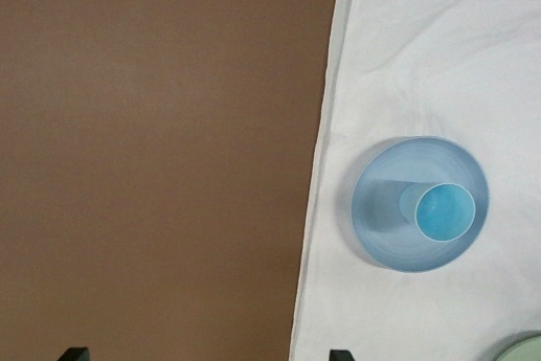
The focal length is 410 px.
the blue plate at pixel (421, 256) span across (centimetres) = 20
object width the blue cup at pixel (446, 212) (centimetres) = 9
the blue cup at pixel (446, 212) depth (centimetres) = 55
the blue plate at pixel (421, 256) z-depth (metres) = 0.60
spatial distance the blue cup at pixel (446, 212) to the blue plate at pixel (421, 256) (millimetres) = 86
